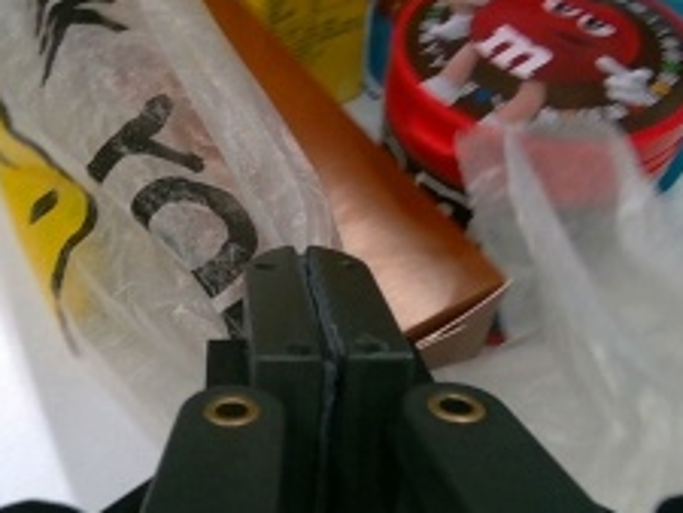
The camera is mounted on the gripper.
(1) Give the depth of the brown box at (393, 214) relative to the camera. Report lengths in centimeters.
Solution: 14.3 cm
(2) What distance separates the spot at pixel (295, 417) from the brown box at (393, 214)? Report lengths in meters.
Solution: 0.074 m
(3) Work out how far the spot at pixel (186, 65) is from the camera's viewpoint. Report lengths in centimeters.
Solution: 15.1 cm
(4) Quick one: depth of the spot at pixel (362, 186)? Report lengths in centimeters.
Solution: 14.8 cm
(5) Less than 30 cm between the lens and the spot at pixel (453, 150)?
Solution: yep
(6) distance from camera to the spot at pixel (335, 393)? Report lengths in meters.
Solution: 0.078 m
